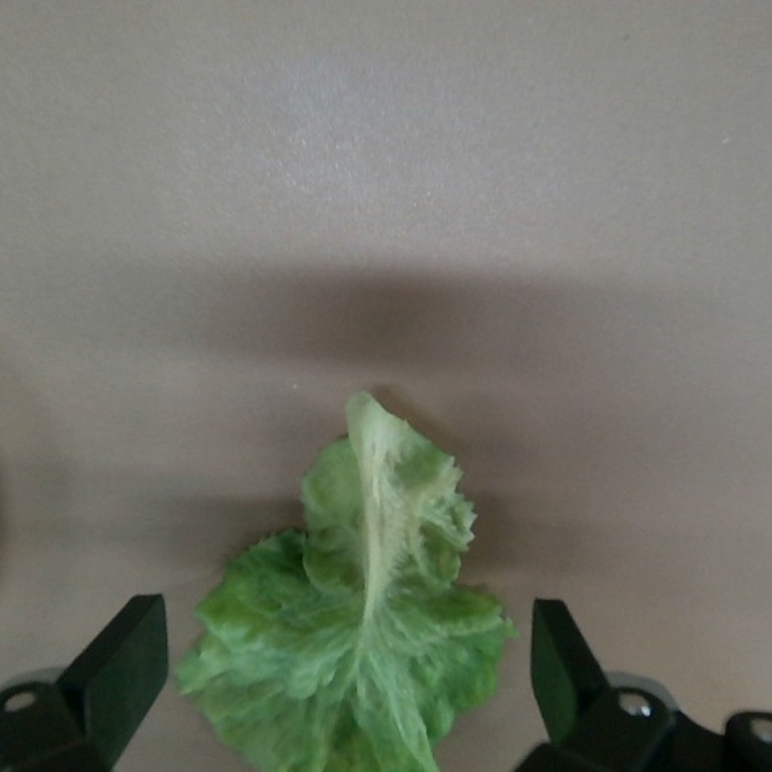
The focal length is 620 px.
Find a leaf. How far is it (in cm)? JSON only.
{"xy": [362, 629], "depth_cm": 22.6}
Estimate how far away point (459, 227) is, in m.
0.209
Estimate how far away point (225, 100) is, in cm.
20.0
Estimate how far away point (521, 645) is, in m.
0.248
